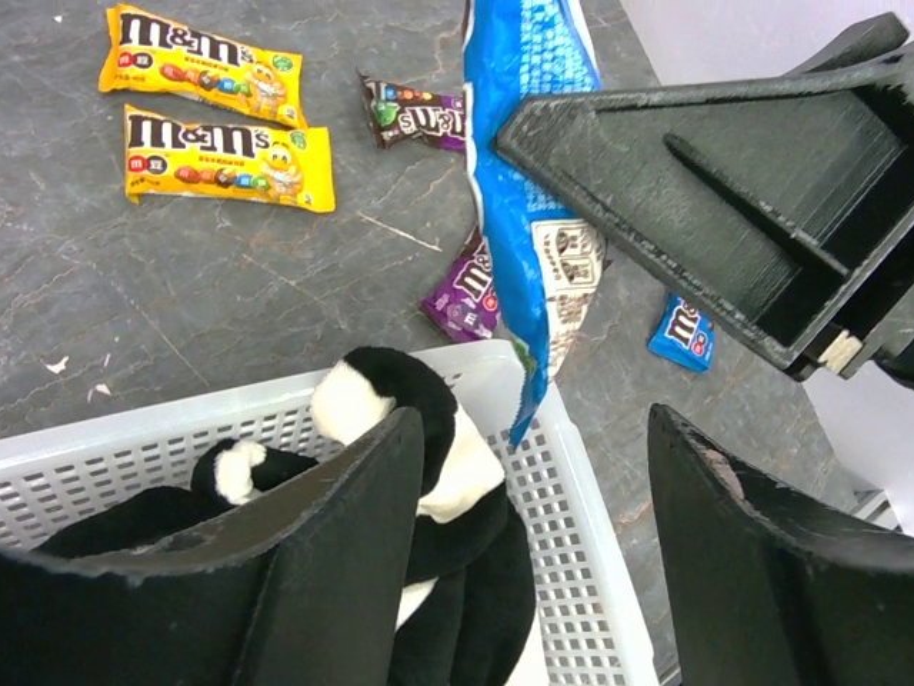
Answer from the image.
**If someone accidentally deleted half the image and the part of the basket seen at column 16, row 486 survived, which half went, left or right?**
Right

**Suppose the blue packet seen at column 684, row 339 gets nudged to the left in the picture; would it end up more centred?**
Yes

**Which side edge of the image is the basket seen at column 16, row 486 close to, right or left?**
Left

